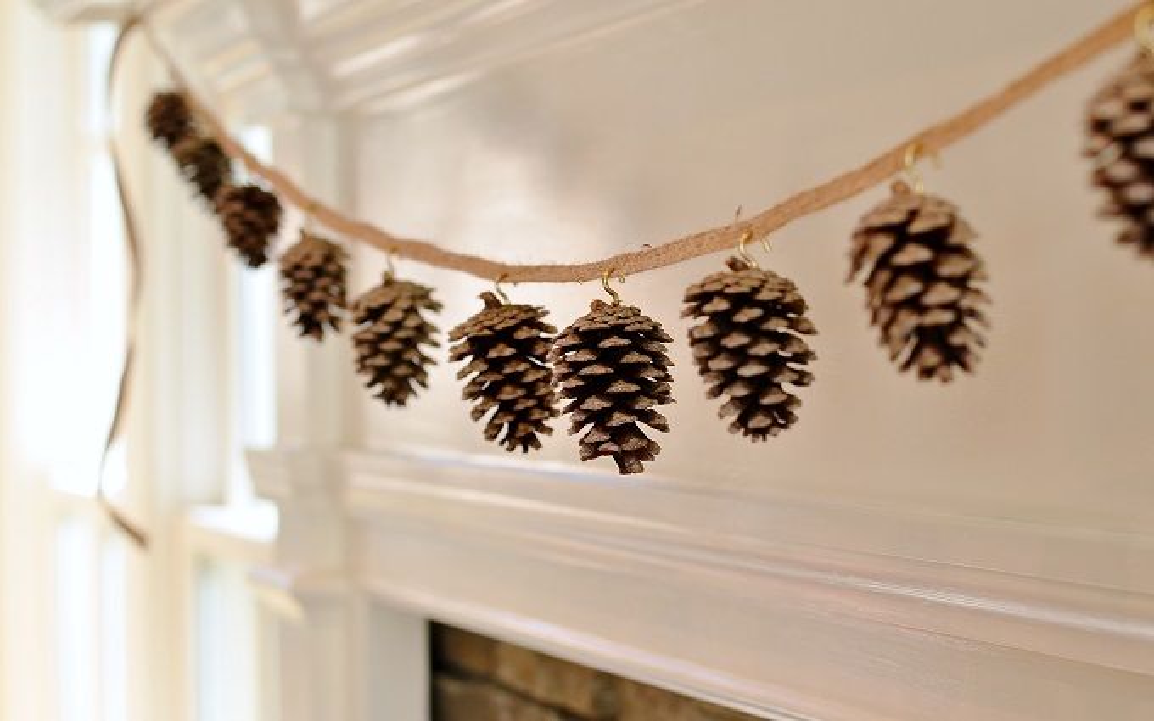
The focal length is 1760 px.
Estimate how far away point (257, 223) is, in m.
1.023
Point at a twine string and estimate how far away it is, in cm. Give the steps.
Location: (133, 299)
Edge pixels: (117, 528), (128, 19)
Size in pixels = √((128 - 117)² + (528 - 19)²) = 509 px
True size ≈ 34.6 cm
Depth = focal length · true size / size in pixels = 1760 · 34.6 / 509 = 119.6 cm
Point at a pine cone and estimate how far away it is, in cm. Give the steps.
Location: (922, 282)
Edge pixels: (895, 184), (949, 379)
Size in pixels = √((949 - 895)² + (379 - 184)²) = 202 px
True size ≈ 7.4 cm
Depth = focal length · true size / size in pixels = 1760 · 7.4 / 202 = 64.5 cm
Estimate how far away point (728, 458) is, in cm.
85.7
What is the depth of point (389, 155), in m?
1.084
